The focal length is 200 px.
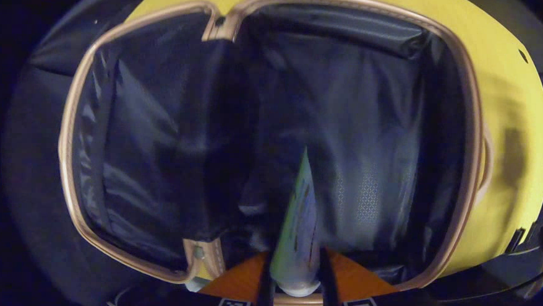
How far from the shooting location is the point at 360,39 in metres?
0.17

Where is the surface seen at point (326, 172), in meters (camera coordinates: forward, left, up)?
(0.202, -0.058, -0.023)

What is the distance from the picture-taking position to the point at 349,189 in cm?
20.1

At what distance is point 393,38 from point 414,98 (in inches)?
3.49

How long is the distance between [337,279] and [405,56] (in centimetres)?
27.1

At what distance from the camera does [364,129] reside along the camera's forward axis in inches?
7.87

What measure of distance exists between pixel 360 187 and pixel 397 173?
51 millimetres

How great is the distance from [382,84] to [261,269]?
23.6 centimetres

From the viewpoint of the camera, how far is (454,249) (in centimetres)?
10.1

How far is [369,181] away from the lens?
0.657 ft

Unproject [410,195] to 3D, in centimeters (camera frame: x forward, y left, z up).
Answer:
(19.0, -16.5, -5.7)

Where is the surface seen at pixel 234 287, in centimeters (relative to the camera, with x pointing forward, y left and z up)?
(7.9, 2.2, -7.8)

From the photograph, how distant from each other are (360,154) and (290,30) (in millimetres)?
178

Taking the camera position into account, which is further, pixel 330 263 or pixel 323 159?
pixel 323 159

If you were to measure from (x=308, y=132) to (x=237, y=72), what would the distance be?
101 millimetres

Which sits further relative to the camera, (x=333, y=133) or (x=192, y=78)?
(x=333, y=133)

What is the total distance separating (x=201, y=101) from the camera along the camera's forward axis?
5.45 inches

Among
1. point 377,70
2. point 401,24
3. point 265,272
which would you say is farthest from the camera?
point 377,70

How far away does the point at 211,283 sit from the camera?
0.270 feet

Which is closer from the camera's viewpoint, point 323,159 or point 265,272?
point 265,272

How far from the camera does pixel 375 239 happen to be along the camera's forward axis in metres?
0.20

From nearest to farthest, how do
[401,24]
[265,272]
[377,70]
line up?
[265,272] < [401,24] < [377,70]

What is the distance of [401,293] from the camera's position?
5.1 centimetres
